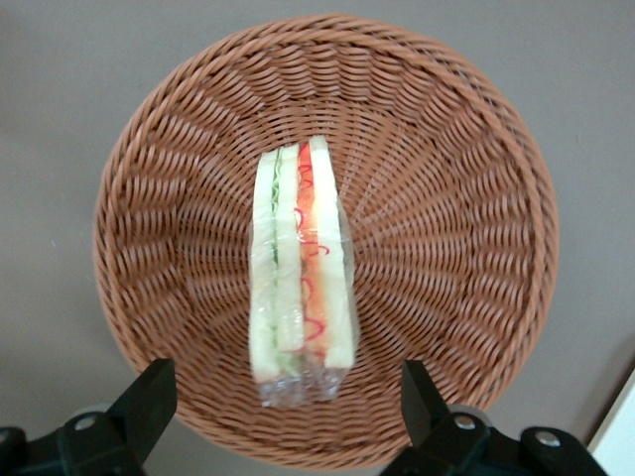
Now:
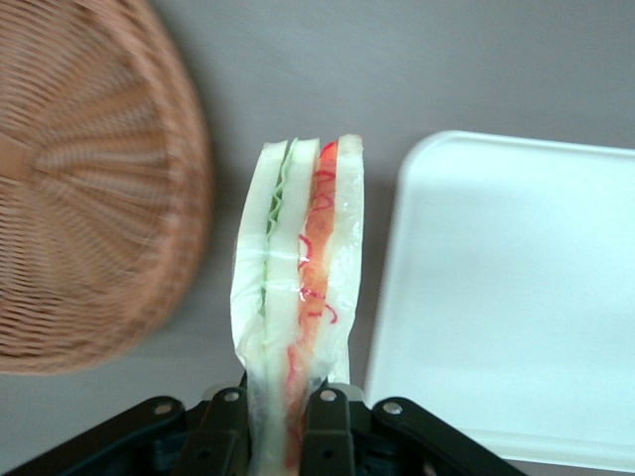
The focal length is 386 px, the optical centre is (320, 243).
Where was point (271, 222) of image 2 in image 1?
moved
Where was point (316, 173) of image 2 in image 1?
moved
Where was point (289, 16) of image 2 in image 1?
[596, 209]
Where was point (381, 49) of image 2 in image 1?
out of view
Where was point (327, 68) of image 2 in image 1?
[610, 257]
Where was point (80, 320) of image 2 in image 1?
[318, 414]
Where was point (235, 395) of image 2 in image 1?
on the gripper
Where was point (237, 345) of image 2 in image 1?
moved
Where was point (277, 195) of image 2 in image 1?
moved
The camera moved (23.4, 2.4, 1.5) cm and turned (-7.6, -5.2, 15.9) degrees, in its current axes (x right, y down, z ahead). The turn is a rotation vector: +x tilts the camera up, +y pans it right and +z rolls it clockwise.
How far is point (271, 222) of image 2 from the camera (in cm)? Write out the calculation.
Same point in image 1: it moved, so can't triangulate
Estimated depth ~ 14.0 cm
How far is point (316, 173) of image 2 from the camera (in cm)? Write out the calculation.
Same point in image 1: it moved, so can't triangulate
Estimated depth ~ 15.3 cm
